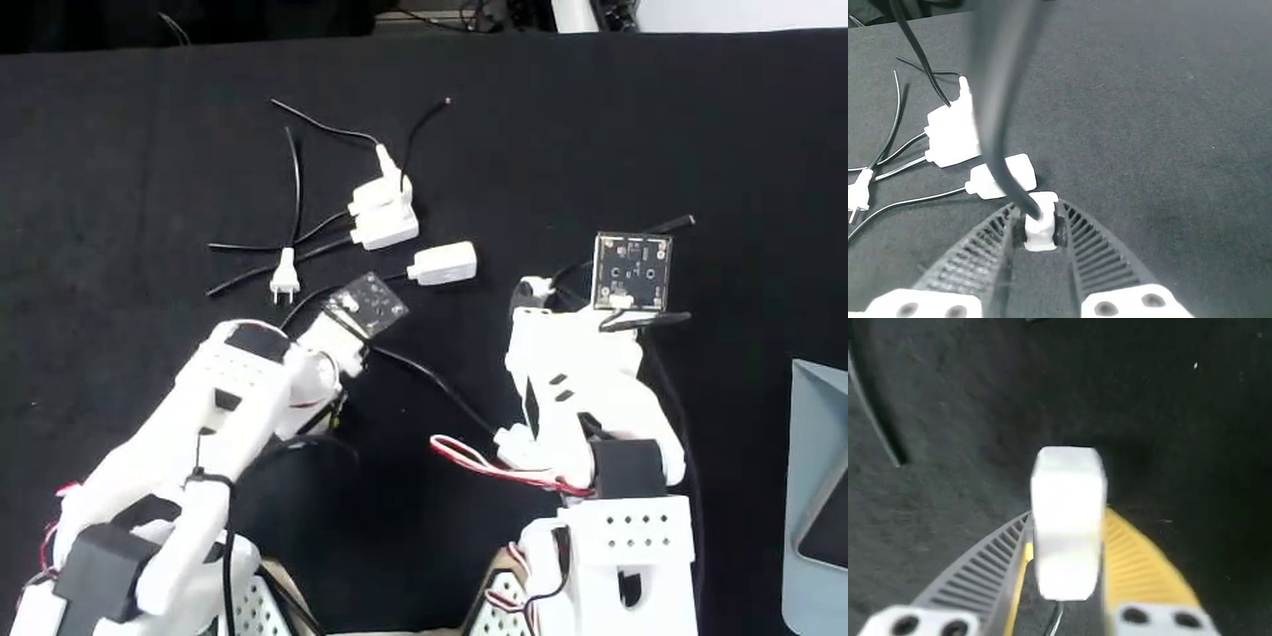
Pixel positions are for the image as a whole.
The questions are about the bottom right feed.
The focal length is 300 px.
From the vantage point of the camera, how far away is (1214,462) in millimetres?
120

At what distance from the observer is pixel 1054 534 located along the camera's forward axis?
10.8 centimetres

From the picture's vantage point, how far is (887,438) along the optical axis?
125 millimetres

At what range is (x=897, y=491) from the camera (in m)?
0.13

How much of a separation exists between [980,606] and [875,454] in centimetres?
8.6

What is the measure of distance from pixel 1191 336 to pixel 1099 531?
7.6cm

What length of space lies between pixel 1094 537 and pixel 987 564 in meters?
0.04

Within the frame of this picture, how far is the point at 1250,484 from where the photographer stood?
0.12m

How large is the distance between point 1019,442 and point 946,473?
3.5 centimetres

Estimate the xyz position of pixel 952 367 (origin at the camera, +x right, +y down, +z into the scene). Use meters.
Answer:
(-0.038, -0.040, 0.114)

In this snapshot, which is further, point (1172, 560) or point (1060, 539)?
point (1172, 560)

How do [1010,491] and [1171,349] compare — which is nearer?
[1171,349]

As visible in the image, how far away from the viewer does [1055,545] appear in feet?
0.36

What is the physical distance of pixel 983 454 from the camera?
0.12m

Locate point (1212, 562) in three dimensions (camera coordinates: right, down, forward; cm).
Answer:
(7.1, 4.0, 13.5)

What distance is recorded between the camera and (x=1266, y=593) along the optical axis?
0.455 feet
